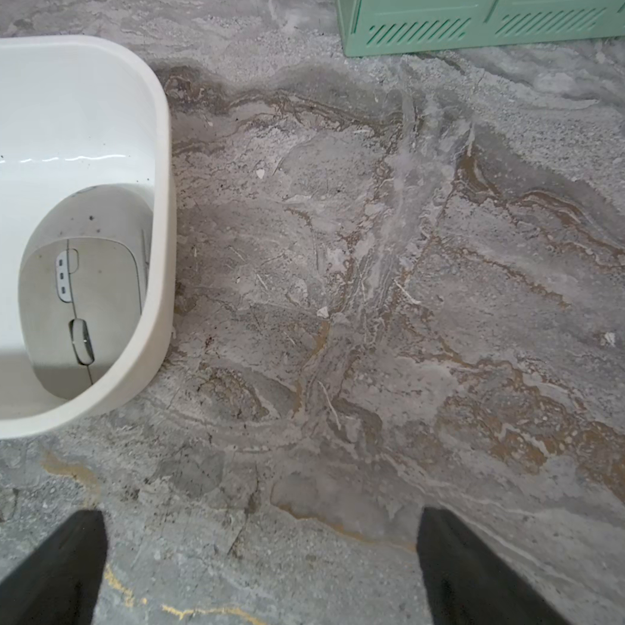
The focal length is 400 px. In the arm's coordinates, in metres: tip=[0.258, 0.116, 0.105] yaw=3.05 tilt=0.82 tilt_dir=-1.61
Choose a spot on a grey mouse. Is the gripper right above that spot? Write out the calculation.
Grey mouse: pixel (83, 275)
Going straight down, the gripper lands at: (278, 496)
Gap right in the image ≈ -0.085 m
Gap up in the image ≈ 0.085 m
Image right, in the arm's axes = (cos(yaw), sin(yaw)) = (cos(3.05), sin(3.05)) = (-0.996, 0.091)
Image up, in the arm's axes = (-sin(yaw), cos(yaw)) = (-0.091, -0.996)
Move = gap right · image right + gap up · image up = -0.085 · (-0.996, 0.091) + 0.085 · (-0.091, -0.996) = (0.077, -0.092) m
Target = tip + move = (0.258, 0.116) + (0.077, -0.092) = (0.335, 0.024) m
Length of the move = √(0.077² + (-0.092)²) = 0.120 m
Lined up (within 0.02 m)? 0.120 ≥ 0.02, so no
